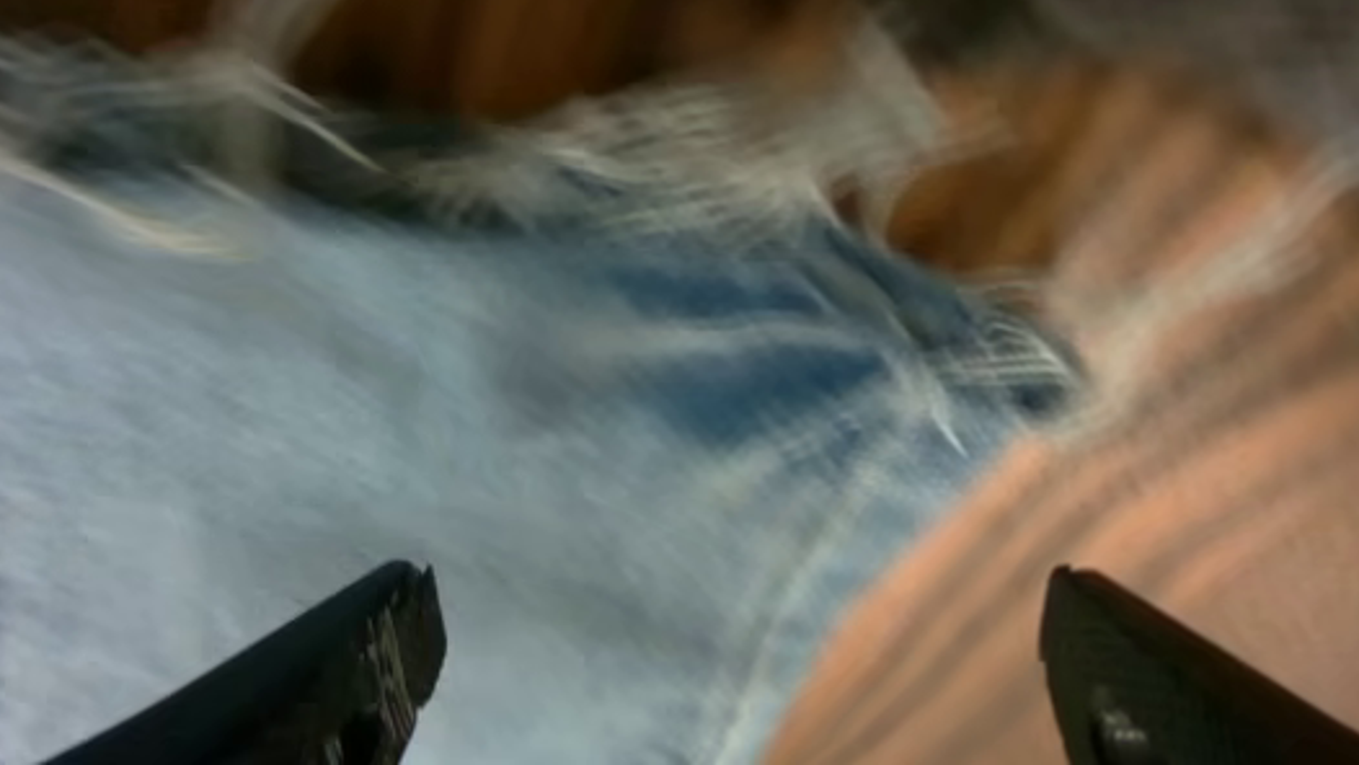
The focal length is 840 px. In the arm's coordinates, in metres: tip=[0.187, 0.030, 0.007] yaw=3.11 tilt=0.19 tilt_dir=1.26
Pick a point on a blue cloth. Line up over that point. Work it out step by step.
Blue cloth: at (649, 427)
Where the gripper would land: (749, 478)
Error right in the picture: about -0.012 m
Error up in the picture: about 0.009 m
Picture right, in the arm's axes = (cos(yaw), sin(yaw)) = (cos(3.11), sin(3.11)) = (-1.000, 0.032)
Picture up, in the arm's axes = (-sin(yaw), cos(yaw)) = (-0.032, -1.000)
Move = error right * picture right + error up * picture up = -0.012 * (-1.000, 0.032) + 0.009 * (-0.032, -1.000) = (0.012, -0.009) m
New position = tip + move = (0.187, 0.030) + (0.012, -0.009) = (0.199, 0.021) m
Length of the move = sqrt(0.012^2 + (-0.009)^2) = 0.015 m
Already lined up (within 0.02 m)? 0.015 < 0.02, so yes
